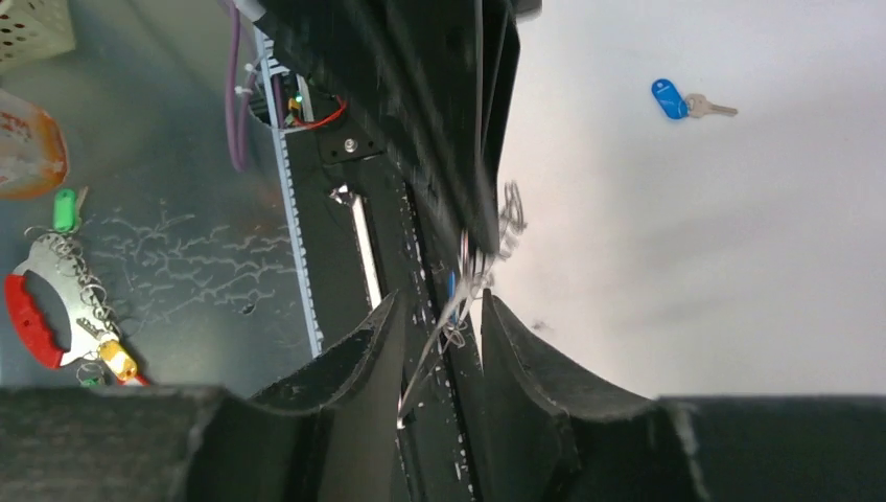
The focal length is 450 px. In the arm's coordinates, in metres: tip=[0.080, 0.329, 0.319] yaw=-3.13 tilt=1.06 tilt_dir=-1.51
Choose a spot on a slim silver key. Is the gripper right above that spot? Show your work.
Slim silver key: pixel (699, 105)
Going straight down, the gripper lands at: (469, 317)
Error right in the picture: about 0.242 m
Error up in the picture: about 0.216 m
Picture right, in the arm's axes = (cos(yaw), sin(yaw)) = (cos(-3.13), sin(-3.13)) = (-1.000, -0.012)
Picture up, in the arm's axes = (-sin(yaw), cos(yaw)) = (0.012, -1.000)
Move = error right * picture right + error up * picture up = 0.242 * (-1.000, -0.012) + 0.216 * (0.012, -1.000) = (-0.239, -0.219) m
Target = tip + move = (0.080, 0.329) + (-0.239, -0.219) = (-0.159, 0.110) m
Distance to move = sqrt((-0.239)^2 + (-0.219)^2) = 0.324 m
Lined up (within 0.02 m)? 0.324 >= 0.02, so no
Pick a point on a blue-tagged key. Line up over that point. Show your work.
Blue-tagged key: pixel (666, 93)
Going straight down, the gripper lands at: (469, 317)
Error right in the picture: about 0.207 m
Error up in the picture: about 0.228 m
Picture right, in the arm's axes = (cos(yaw), sin(yaw)) = (cos(-3.13), sin(-3.13)) = (-1.000, -0.012)
Picture up, in the arm's axes = (-sin(yaw), cos(yaw)) = (0.012, -1.000)
Move = error right * picture right + error up * picture up = 0.207 * (-1.000, -0.012) + 0.228 * (0.012, -1.000) = (-0.204, -0.230) m
Target = tip + move = (0.080, 0.329) + (-0.204, -0.230) = (-0.124, 0.099) m
Distance to move = sqrt((-0.204)^2 + (-0.230)^2) = 0.307 m
Lined up to begin with (within 0.02 m)? 0.307 >= 0.02, so no
